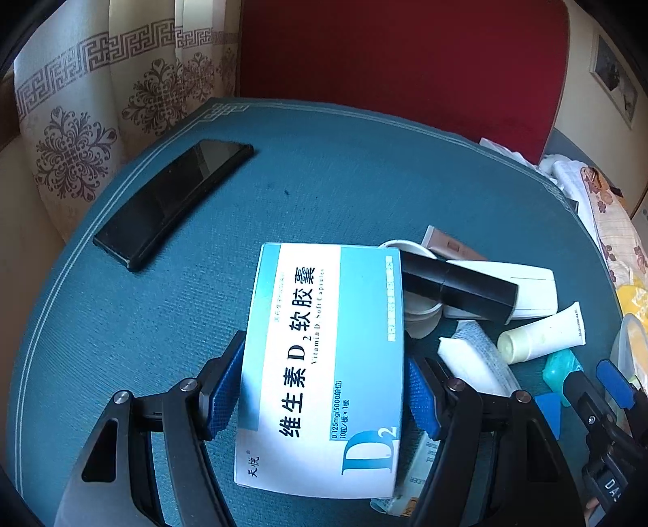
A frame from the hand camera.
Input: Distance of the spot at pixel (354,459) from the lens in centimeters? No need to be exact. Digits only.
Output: 7
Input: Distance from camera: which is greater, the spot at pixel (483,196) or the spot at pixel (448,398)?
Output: spot at pixel (483,196)
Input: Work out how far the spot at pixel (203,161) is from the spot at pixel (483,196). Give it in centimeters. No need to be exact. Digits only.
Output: 31
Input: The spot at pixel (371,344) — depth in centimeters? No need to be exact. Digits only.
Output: 9
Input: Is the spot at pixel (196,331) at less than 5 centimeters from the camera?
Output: No.
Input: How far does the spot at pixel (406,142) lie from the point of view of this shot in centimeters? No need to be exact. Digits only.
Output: 29
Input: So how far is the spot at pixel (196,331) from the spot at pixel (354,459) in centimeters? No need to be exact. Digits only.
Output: 10
